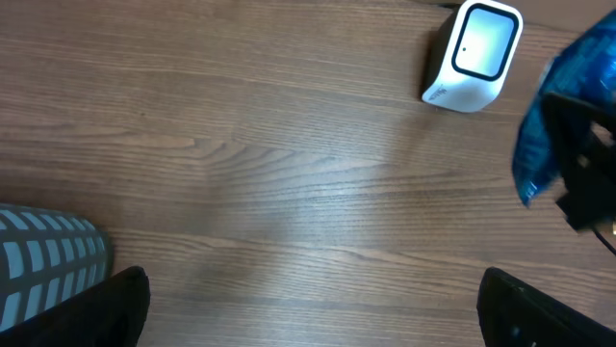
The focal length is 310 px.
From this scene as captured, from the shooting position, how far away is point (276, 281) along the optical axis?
0.407m

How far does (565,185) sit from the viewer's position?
230 mm

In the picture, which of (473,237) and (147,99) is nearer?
(147,99)

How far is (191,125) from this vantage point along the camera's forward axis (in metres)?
0.414

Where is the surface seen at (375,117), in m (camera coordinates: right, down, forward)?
(0.095, -0.083, 0.448)

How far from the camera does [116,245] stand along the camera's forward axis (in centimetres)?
38.7

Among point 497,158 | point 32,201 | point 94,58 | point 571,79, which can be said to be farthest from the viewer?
point 497,158

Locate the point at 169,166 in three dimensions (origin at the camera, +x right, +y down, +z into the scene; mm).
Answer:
(-182, -11, 405)

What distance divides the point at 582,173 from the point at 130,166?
462mm

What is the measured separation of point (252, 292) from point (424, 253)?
24.1cm

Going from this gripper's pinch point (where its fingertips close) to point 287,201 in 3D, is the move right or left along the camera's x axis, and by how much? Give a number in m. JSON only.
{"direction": "left", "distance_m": 0.029}

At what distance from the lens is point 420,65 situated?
1.528ft

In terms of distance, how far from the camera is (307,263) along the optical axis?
414 mm

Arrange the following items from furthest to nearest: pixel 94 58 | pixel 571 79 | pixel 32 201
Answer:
pixel 94 58 > pixel 32 201 > pixel 571 79

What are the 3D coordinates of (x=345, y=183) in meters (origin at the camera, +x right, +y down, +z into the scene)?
(0.049, 0.012, 0.432)

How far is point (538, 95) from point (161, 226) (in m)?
0.428

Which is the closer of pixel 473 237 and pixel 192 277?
pixel 192 277

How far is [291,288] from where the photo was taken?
16.07 inches

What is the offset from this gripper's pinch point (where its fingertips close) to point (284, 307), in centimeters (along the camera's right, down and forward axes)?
(-3.2, 13.9, 30.9)

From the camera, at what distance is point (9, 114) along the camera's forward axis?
387 millimetres

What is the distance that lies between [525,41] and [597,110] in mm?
349

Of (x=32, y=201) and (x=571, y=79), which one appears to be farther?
(x=32, y=201)

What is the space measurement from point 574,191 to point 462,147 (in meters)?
0.245

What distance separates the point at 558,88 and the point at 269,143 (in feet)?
1.022

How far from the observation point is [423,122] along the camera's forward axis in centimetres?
45.6

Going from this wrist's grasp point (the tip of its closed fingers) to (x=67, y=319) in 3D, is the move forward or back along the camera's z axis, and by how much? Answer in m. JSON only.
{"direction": "back", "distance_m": 0.032}

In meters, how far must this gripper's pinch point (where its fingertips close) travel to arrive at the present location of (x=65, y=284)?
0.277
